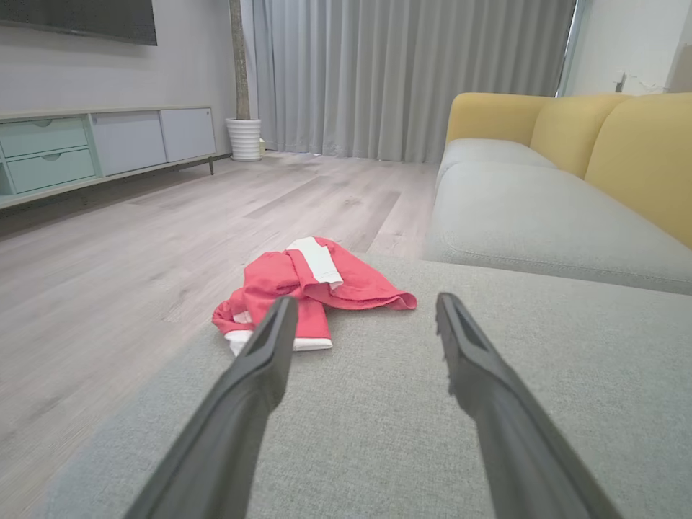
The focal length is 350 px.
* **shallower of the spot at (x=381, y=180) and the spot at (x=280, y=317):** the spot at (x=280, y=317)
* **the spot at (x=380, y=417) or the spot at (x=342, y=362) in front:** the spot at (x=380, y=417)
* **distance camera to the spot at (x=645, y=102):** 112.5 centimeters
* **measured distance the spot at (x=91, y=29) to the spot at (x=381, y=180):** 204.3 centimeters
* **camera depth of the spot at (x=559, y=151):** 182.9 centimeters
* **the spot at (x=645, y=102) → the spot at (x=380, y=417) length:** 146.6 centimeters
